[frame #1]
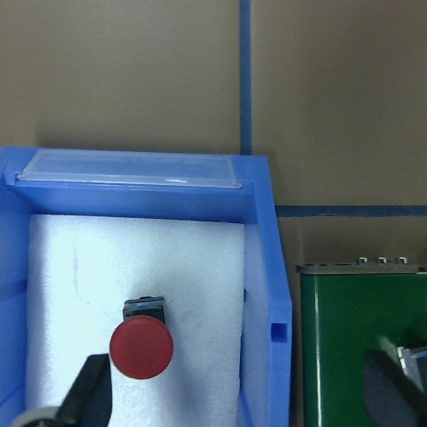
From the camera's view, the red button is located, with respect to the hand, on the left.
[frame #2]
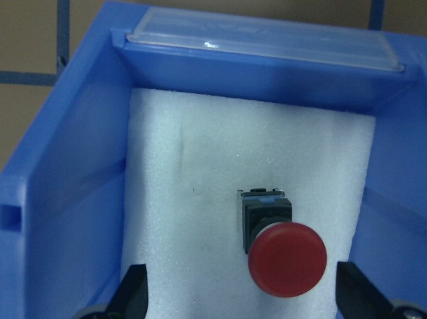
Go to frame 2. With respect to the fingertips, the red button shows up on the right side of the frame.
